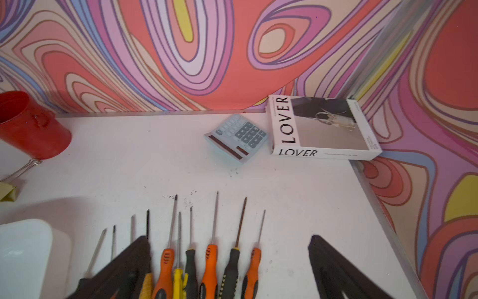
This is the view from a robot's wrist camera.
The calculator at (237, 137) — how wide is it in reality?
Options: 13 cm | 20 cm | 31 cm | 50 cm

13 cm

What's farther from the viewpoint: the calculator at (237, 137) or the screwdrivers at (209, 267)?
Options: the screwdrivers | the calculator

the calculator

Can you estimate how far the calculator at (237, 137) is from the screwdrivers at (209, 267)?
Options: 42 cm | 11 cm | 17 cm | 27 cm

27 cm

